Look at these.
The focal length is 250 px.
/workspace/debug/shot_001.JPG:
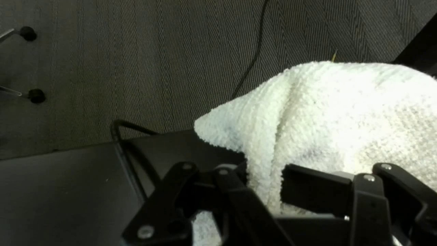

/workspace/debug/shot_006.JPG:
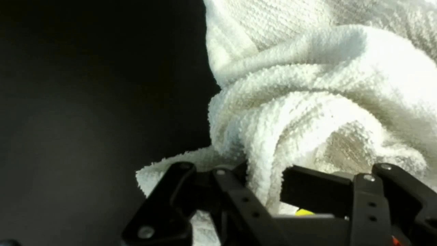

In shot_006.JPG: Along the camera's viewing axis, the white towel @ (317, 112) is 12.8 cm out.
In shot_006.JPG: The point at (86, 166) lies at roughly 22.6 cm from the camera.
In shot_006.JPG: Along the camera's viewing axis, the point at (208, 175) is 12.5 cm out.
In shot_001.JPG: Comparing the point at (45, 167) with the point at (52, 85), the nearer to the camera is the point at (45, 167).
